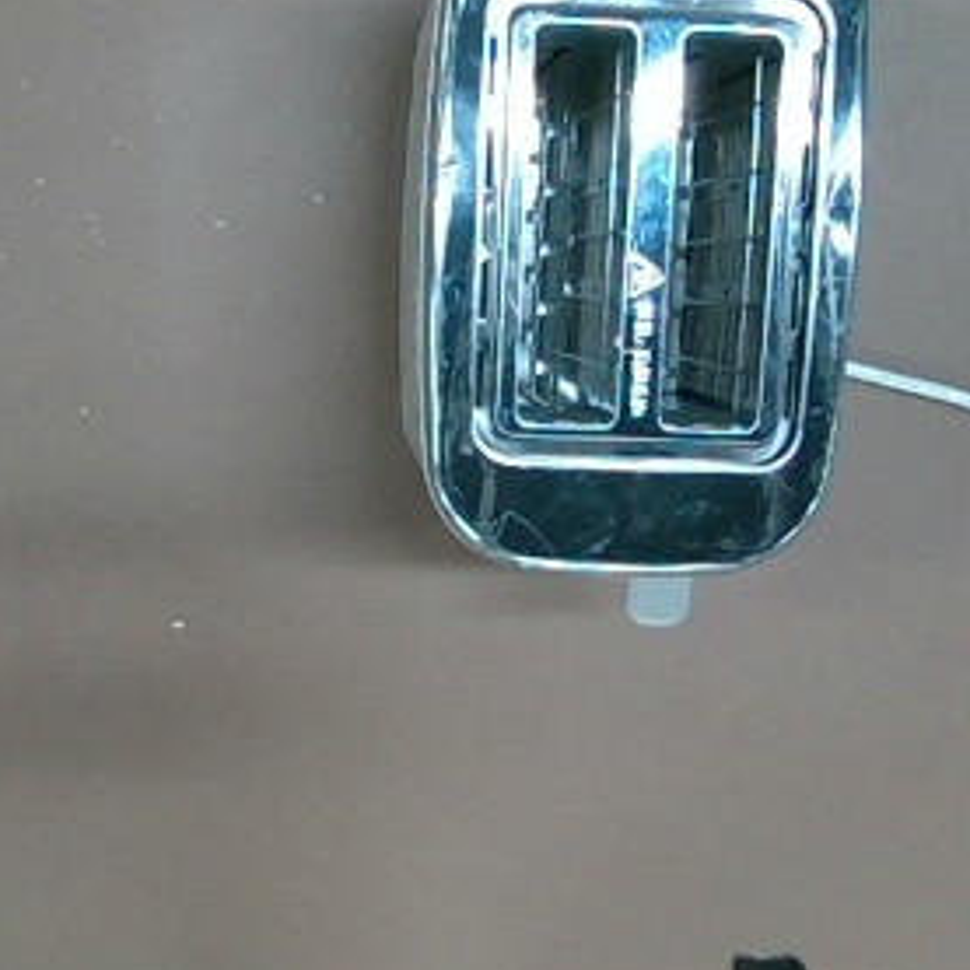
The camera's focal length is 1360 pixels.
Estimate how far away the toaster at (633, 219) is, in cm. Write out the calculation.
True span ≈ 16.0 cm
Edges: (409, 205), (856, 234)
Span in the image = √((856 − 409)² + (234 − 205)²) = 448 px
Depth = focal length × true span / span in the image = 1360 × 16.0 / 448 = 48.6 cm
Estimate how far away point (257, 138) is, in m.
0.638
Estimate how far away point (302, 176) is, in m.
0.642
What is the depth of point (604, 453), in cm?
48.5
